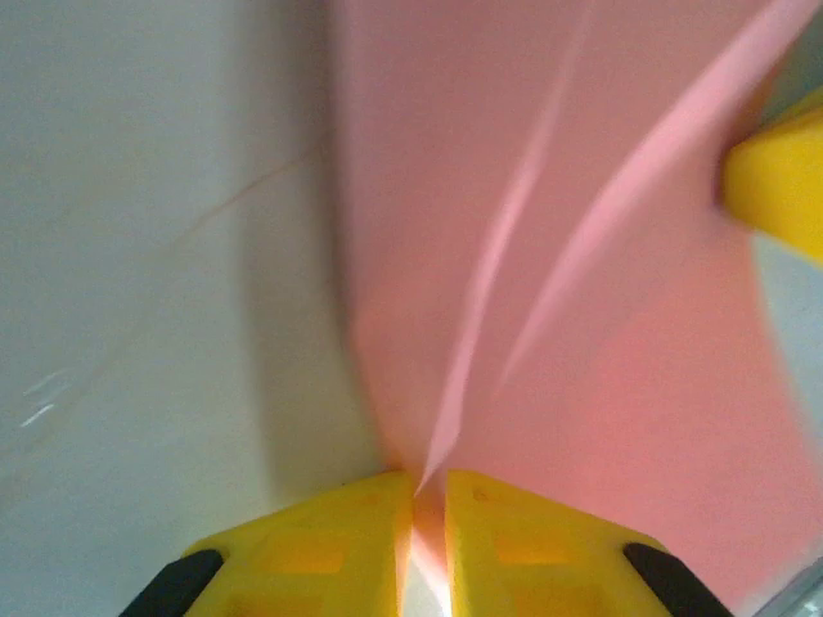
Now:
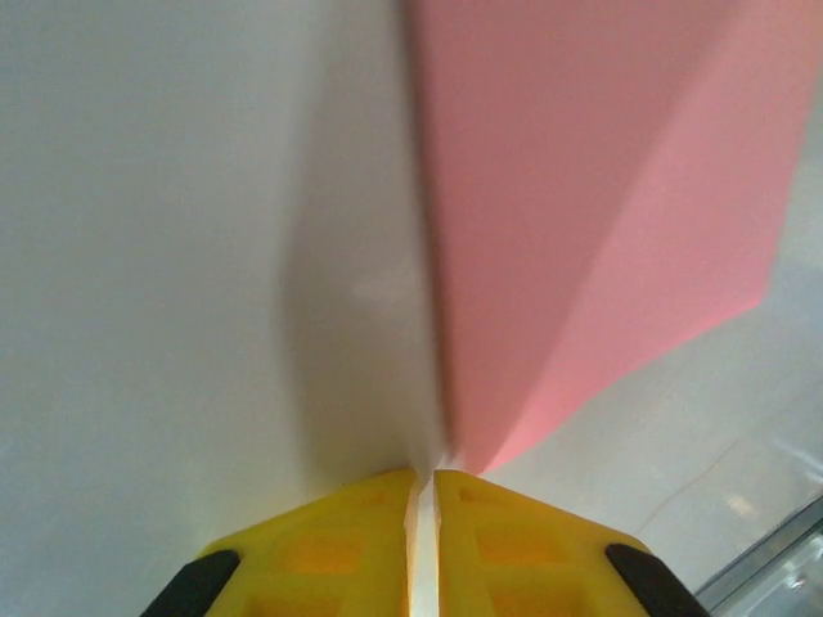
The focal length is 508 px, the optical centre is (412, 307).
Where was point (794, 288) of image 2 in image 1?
[760, 424]
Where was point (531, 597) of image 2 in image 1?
on the gripper
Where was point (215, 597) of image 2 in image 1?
on the gripper
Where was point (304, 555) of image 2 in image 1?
on the gripper
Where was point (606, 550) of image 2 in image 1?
on the gripper
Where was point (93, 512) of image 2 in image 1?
out of view
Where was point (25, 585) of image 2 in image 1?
out of view
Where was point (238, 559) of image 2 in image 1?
on the gripper
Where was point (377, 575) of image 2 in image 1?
on the gripper
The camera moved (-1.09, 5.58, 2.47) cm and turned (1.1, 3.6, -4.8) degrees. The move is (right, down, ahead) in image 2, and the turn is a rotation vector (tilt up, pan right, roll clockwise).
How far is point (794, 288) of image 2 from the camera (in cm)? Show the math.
Same point in image 1: (760, 424)
Lens distortion: small
Without the rotation = (760, 424) rotated by (-1.1, -3.6, 4.8) degrees = (706, 456)
Shift in y = 456 - 288 = 168 px
Pixels from centre = 456 - 307 = 149 px
Depth = (focal length * move down - pixels from centre * move ahead) / shift = (508 * 5.58 - 149 * 2.47) / 168 = (2834.64 - 368.03) / 168 = 2466.61 / 168 = 14.7 cm
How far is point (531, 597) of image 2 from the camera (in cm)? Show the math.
Same point in image 1: it moves with the camera, so can't triangulate
Depth by eye: about 5.8 cm
